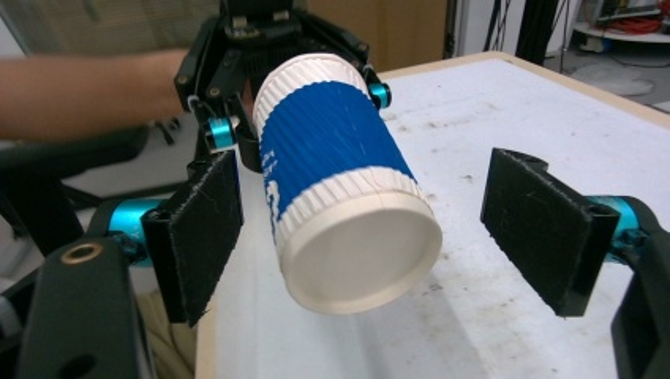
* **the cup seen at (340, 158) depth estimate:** 11.3cm
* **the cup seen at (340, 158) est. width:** 5.1cm
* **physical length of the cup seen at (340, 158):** 11.0cm
